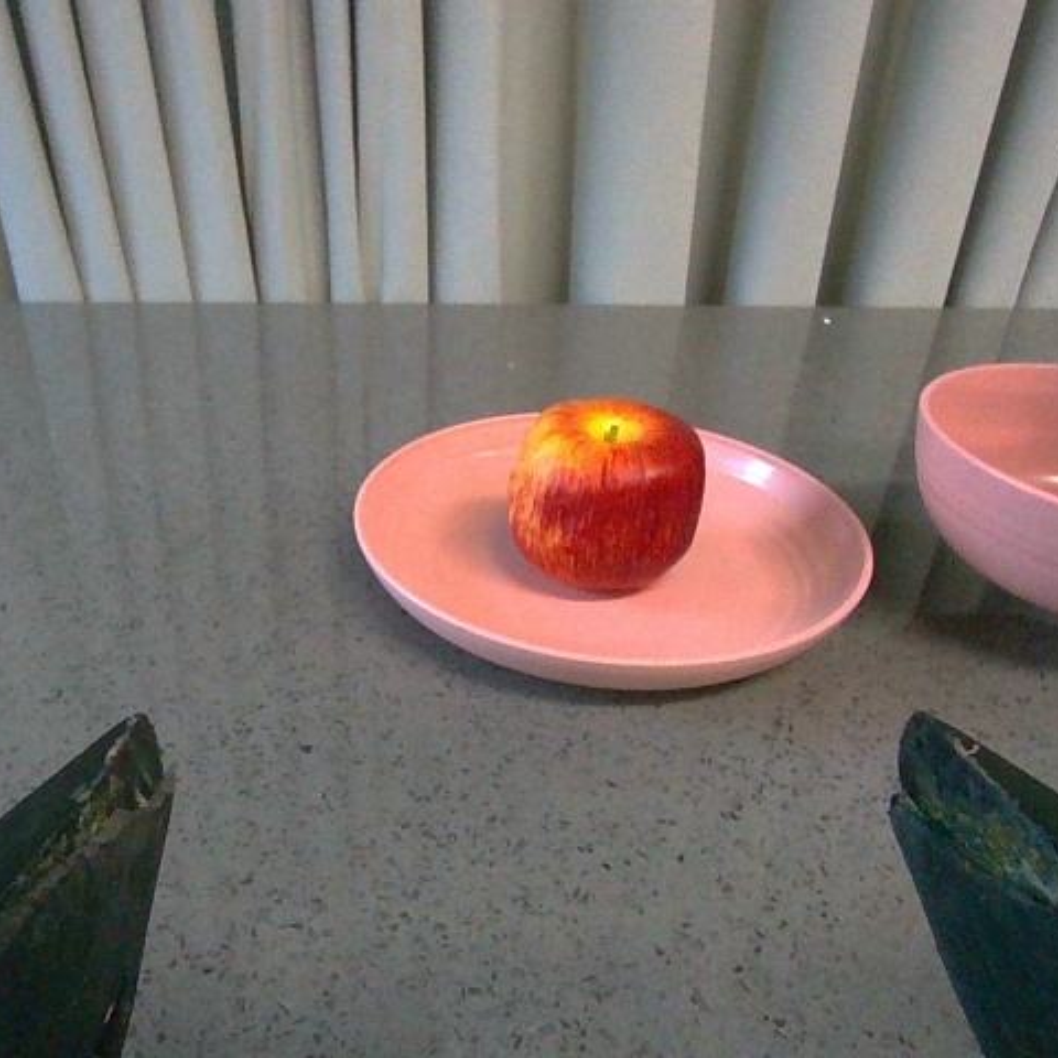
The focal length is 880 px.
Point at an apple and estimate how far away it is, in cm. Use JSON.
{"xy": [609, 468], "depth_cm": 29.4}
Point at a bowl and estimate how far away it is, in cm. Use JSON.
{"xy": [1026, 446], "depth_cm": 36.6}
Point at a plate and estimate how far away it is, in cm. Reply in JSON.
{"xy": [776, 567], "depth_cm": 34.2}
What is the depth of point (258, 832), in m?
0.237
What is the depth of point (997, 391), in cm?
35.9
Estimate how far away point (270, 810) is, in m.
0.244
